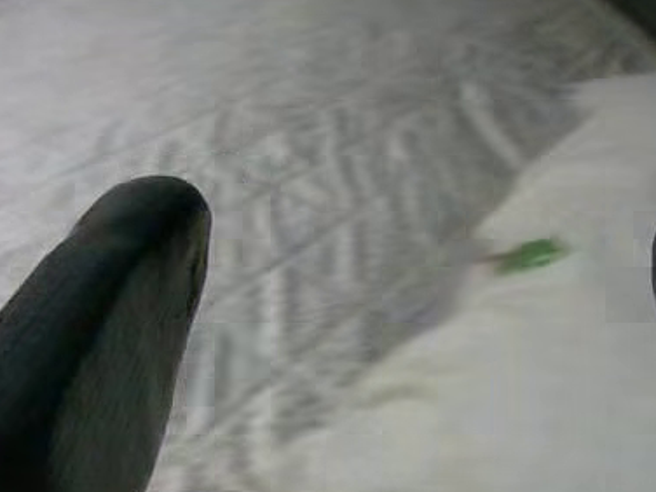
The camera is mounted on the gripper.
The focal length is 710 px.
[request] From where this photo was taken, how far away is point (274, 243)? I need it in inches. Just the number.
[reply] 27.0
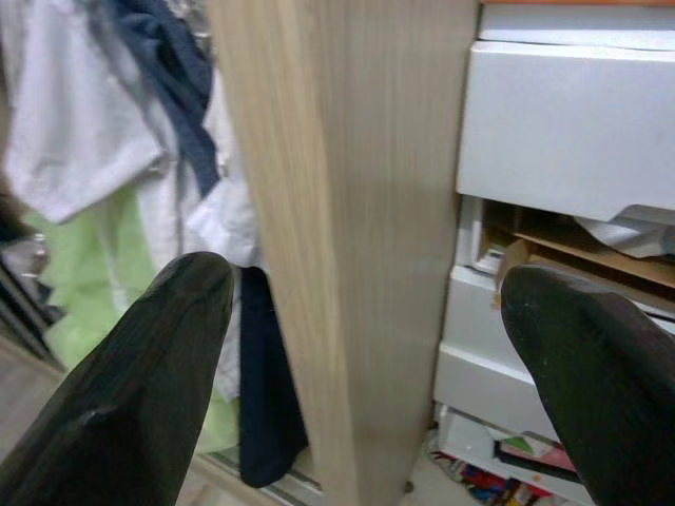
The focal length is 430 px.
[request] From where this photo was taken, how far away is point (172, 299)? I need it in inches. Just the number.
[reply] 2.9
